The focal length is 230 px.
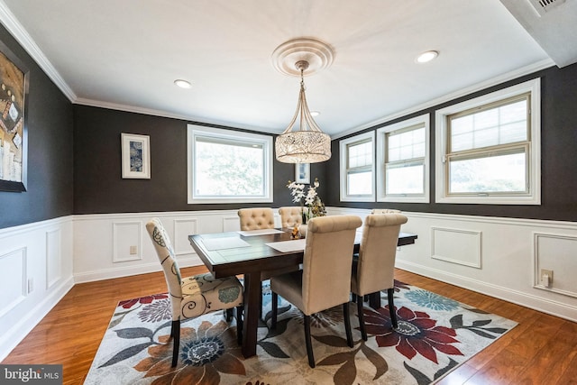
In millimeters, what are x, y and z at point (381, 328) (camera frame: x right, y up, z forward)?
(803, -1172, 2023)

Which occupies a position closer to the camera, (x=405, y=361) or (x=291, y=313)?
(x=405, y=361)

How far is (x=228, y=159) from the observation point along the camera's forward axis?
14.1 feet

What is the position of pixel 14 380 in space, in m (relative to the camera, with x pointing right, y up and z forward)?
(-1.68, -1.15, 1.44)

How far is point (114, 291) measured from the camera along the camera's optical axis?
2.82 metres

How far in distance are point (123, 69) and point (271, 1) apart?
1.79m

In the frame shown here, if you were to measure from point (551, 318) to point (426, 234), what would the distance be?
4.43 feet

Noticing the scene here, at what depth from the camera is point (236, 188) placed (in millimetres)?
4359

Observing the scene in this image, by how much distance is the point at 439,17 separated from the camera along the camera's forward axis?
1.69 m

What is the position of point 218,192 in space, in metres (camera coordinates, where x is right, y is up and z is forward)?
(-1.25, 0.00, 4.20)

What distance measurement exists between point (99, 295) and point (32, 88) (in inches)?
86.5

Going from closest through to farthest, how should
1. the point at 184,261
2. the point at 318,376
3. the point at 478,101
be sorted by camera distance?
the point at 318,376, the point at 478,101, the point at 184,261

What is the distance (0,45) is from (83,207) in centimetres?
211

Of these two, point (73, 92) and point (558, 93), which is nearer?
point (558, 93)

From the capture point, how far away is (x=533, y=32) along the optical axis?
173 centimetres

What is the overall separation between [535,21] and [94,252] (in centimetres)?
502

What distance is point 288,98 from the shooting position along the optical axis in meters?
3.11

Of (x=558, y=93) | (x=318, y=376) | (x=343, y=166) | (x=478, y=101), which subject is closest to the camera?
(x=318, y=376)

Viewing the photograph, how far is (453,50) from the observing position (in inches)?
81.7

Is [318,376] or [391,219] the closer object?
[318,376]

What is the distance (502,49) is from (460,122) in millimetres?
1095

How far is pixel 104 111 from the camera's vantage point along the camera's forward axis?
3.26m

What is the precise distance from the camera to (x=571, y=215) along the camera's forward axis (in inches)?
85.7
